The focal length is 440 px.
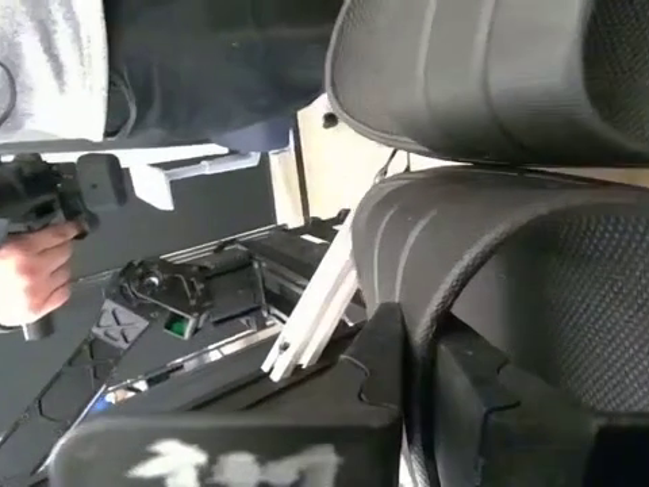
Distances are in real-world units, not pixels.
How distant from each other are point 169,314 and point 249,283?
8.1 centimetres

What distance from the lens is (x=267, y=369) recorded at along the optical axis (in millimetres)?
254

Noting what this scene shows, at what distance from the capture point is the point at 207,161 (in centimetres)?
117.1

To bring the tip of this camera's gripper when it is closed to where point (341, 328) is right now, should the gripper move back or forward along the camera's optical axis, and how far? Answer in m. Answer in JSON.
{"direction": "forward", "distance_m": 0.154}

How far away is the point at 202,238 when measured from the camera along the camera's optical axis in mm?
1994

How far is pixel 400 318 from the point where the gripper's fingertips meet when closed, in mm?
17

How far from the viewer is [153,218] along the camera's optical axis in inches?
73.12

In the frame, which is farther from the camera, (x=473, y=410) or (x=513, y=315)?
(x=513, y=315)

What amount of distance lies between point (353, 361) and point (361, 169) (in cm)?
150.1

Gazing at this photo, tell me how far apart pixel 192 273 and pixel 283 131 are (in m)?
0.683

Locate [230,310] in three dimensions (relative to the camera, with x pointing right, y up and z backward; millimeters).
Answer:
(-94, -68, -454)

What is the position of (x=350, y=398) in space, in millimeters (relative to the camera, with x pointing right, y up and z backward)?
(4, -21, -60)

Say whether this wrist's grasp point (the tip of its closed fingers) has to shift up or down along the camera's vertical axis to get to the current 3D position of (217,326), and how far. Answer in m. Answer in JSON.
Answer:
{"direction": "down", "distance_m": 0.066}

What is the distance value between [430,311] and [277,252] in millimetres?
375

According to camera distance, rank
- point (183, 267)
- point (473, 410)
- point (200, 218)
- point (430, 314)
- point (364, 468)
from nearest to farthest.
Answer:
point (364, 468), point (473, 410), point (430, 314), point (183, 267), point (200, 218)

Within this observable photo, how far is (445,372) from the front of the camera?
0.237 ft

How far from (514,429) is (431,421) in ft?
0.127

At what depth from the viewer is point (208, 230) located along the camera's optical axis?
1988 millimetres

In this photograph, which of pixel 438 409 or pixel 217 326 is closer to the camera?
pixel 438 409

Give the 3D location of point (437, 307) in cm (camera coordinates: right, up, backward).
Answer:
(2.2, -1.3, -8.3)

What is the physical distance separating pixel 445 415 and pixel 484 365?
1.2 cm

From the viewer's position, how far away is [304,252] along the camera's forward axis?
17.18 inches

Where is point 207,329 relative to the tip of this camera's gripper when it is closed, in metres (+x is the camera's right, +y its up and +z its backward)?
(-0.137, -0.067, -0.342)

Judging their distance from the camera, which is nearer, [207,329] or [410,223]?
[410,223]

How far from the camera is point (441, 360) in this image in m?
0.075

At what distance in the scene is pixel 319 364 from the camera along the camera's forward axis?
0.828 feet

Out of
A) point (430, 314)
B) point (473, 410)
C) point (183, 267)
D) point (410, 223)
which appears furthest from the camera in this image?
point (183, 267)
